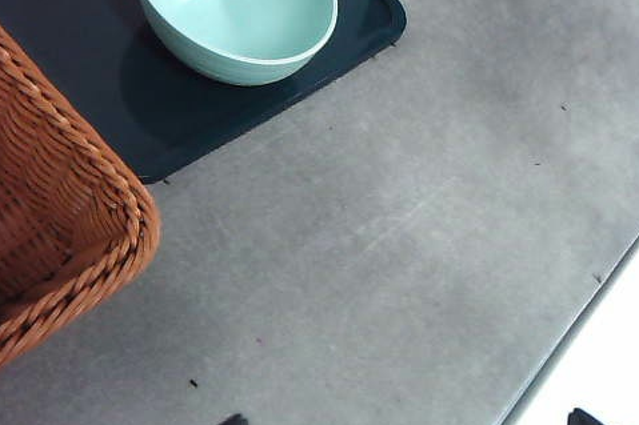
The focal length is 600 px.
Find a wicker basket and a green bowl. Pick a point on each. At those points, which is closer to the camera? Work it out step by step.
Wicker basket: at (55, 228), depth ≈ 31.9 cm
Green bowl: at (236, 17), depth ≈ 42.1 cm
Comparison: 31.9 < 42.1
Closer to the camera: wicker basket
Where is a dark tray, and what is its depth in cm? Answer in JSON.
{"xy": [359, 23], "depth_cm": 46.6}
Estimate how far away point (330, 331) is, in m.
0.377
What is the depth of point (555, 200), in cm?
49.8
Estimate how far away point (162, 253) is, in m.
0.348
